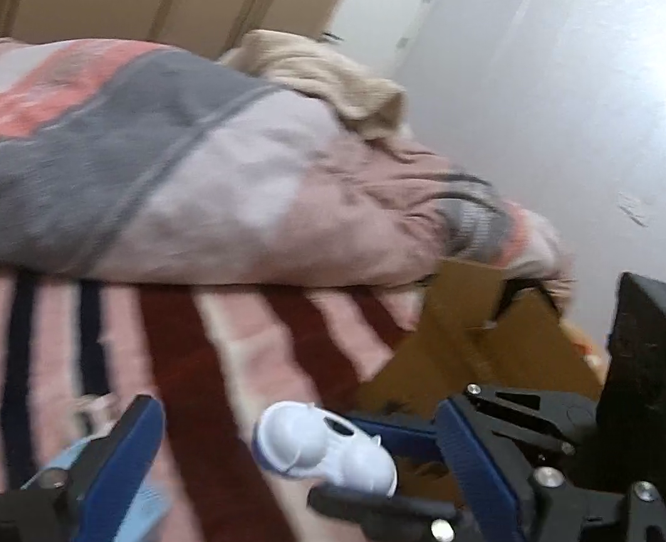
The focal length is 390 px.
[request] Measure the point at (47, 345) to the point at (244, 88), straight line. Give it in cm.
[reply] 47.1 cm.
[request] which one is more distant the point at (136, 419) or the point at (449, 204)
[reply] The point at (449, 204).
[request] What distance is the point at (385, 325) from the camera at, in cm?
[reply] 51.8 cm.
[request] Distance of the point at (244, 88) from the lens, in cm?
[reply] 55.1 cm.
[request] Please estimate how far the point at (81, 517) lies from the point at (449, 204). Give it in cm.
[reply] 70.0 cm.
